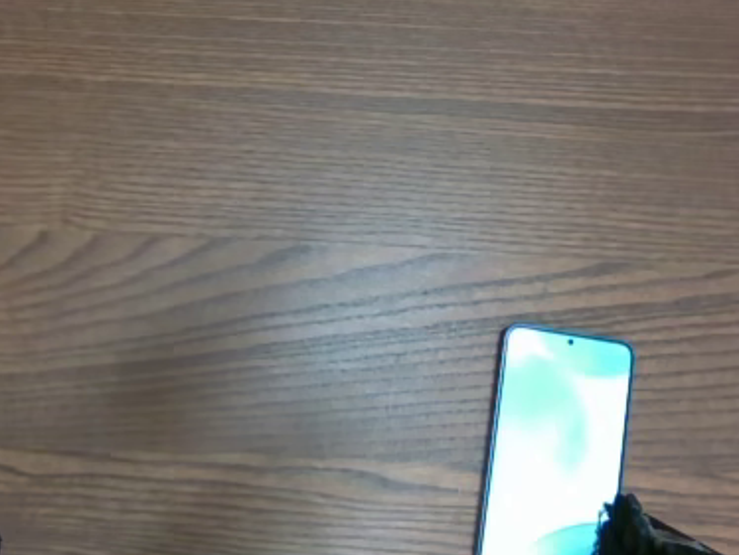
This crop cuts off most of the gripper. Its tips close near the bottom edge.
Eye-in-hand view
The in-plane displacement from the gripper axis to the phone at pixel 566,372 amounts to 5.8 inches right and 4.6 inches down.
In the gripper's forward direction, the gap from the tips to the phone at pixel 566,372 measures 9.4 inches.
